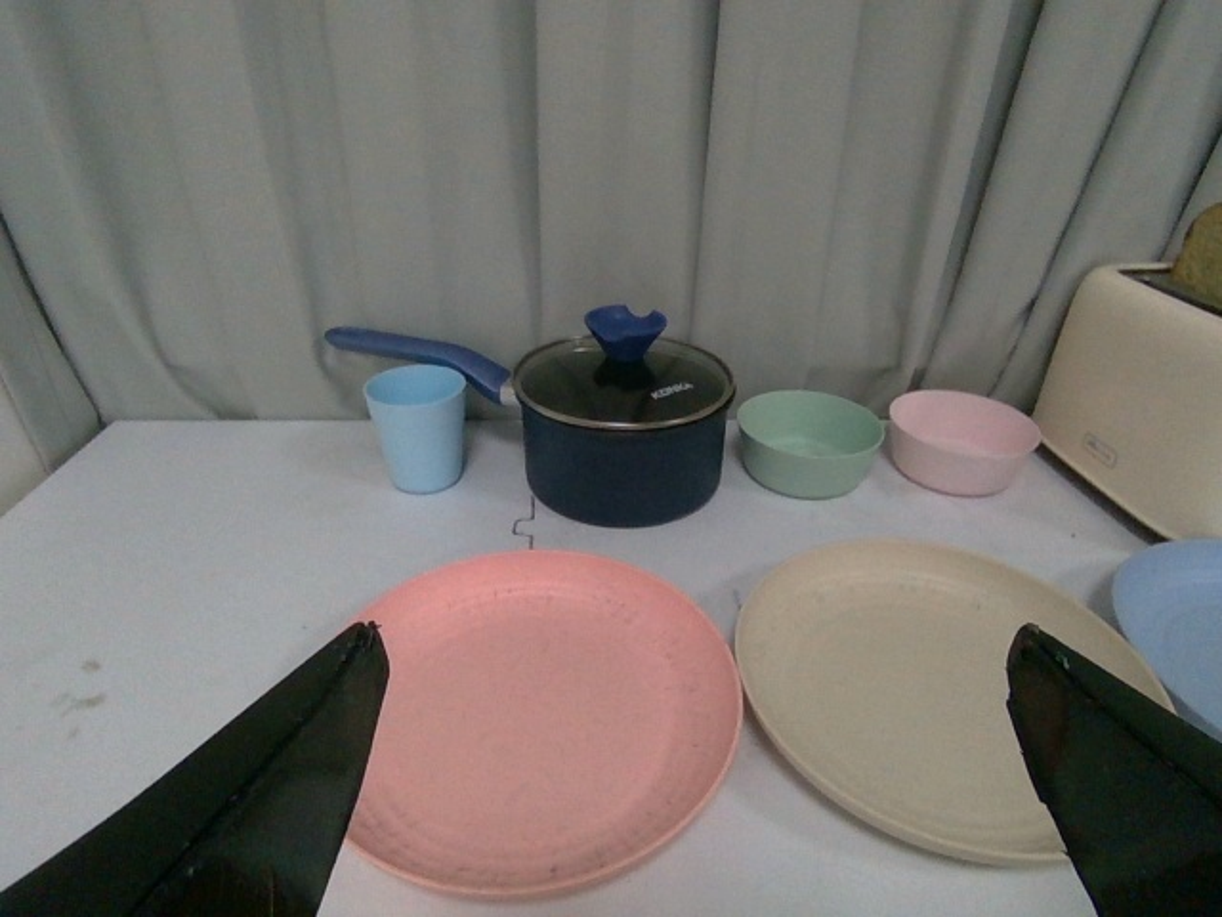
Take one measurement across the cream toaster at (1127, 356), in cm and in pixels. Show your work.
True size ~ 19.9 cm
Opposite edges: (1127, 266), (1127, 511)
Size in pixels = 511 - 266 = 245 px
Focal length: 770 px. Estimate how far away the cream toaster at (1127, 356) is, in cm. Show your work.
Distance from the camera = focal length * true size / size in pixels = 770 * 19.9 / 245 = 62.5 cm
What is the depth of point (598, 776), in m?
0.381
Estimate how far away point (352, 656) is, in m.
0.090
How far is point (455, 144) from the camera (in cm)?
55.0
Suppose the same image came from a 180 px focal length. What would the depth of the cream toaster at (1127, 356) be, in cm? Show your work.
Distance from the camera = focal length * true size / size in pixels = 180 * 19.9 / 245 = 14.6 cm
